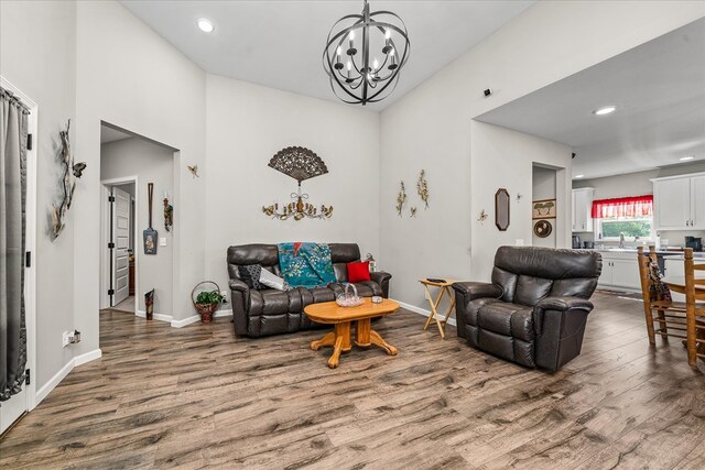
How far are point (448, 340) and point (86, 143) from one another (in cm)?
412

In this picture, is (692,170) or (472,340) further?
(692,170)

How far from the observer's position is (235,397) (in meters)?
2.18

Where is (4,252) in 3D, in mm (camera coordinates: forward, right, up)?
(1687, -1960, -99)

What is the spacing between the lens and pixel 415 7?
3.02m

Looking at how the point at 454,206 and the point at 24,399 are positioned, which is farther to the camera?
the point at 454,206

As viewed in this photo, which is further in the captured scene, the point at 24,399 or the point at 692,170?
the point at 692,170

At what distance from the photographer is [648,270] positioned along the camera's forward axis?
3.26m

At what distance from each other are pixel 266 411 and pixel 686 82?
480 centimetres

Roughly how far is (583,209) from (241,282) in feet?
28.0

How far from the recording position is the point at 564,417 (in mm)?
1944

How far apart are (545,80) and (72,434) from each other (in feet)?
15.2

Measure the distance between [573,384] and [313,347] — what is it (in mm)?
2252

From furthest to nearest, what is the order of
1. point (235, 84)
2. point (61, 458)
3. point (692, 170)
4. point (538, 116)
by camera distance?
point (692, 170) → point (235, 84) → point (538, 116) → point (61, 458)

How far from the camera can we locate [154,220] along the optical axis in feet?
13.8

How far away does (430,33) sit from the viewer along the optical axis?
3.42 metres

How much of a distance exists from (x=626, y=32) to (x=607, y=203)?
22.1 ft

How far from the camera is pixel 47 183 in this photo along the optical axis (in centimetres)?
229

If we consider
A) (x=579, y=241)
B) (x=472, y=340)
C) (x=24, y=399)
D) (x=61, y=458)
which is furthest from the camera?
(x=579, y=241)

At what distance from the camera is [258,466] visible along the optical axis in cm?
154

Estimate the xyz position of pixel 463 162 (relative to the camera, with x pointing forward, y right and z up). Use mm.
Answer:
(3844, 1423, 934)

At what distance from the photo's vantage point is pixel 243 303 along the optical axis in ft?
11.0

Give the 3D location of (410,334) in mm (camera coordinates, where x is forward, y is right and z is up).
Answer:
(3568, 690, -1183)
